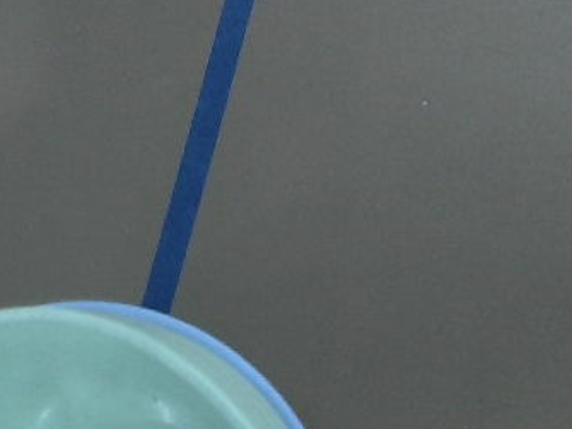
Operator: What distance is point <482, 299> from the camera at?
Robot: About 0.249 m from the camera.
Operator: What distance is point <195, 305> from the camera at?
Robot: About 0.258 m from the camera.
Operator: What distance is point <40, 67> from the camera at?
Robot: About 0.268 m from the camera.
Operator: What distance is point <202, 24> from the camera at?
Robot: About 0.264 m from the camera.
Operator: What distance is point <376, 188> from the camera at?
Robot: About 0.255 m from the camera.
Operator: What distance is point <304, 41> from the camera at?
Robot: About 0.260 m from the camera.
